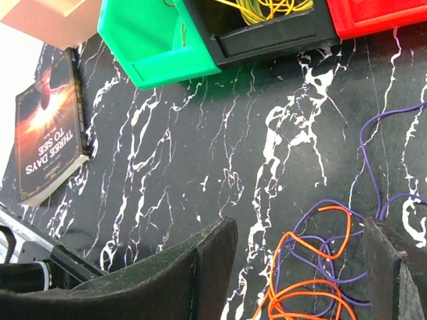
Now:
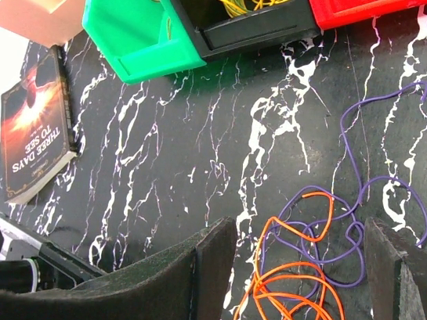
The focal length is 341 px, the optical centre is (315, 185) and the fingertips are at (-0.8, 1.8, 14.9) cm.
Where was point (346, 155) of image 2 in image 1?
[365, 169]
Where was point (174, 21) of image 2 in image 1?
[189, 27]
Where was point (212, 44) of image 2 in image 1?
[228, 51]
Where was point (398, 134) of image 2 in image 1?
[419, 148]
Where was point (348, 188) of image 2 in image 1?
[366, 203]
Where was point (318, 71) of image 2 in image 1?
[336, 81]
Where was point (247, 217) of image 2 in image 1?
[261, 228]
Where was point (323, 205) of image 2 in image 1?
[340, 220]
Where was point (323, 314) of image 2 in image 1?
out of view
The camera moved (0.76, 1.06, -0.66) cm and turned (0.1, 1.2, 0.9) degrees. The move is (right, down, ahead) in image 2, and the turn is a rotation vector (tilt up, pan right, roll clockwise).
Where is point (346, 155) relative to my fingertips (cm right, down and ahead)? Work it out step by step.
Match in image 1: (365, 169)
Lens distortion: small
With the camera's turn undone = (365, 169) rotated by (-0.1, -1.2, -0.9) degrees = (357, 169)
Disparity in y = 169 − 155 = 14 px
Pixels from centre = 169 − 185 = -16 px
Depth = (focal length × move down − pixels from centre × move ahead) / disparity = (341 × 1.06 − (-16) × (-0.66)) / 14 = (361.46 − 10.56) / 14 = 350.9 / 14 = 25.1 cm
Right of the camera = (x − centre x) × depth / focal length = (346 − 315) × 25.1 / 341 = 2.3 cm
Down from the camera = (y − centre y) × depth / focal length = (155 − 185) × 25.1 / 341 = -2.2 cm
From the fingertips = (right, down, depth) − fingertips = (2.3, -2.2, 25.1) − (-0.8, 1.8, 14.9) = (3.1, -4.0, 10.2) cm
Between the fingers? no
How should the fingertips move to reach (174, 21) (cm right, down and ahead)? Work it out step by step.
Match in image 1: (189, 27)
Lens distortion: small
With the camera's turn undone = (189, 27) rotated by (-0.1, -1.2, -0.9) degrees = (178, 29)
Disparity in y = 29 − 21 = 8 px, too small to triangulate
Depth by eye ≈ 29.3 cm
Right of the camera ≈ -12.3 cm
Down from the camera ≈ -14.2 cm
From the fingertips = (right, down, depth) − fingertips = (-12.3, -14.2, 29.3) − (-0.8, 1.8, 14.9) = (-11.5, -16.0, 14.4) cm
Between the fingers? no
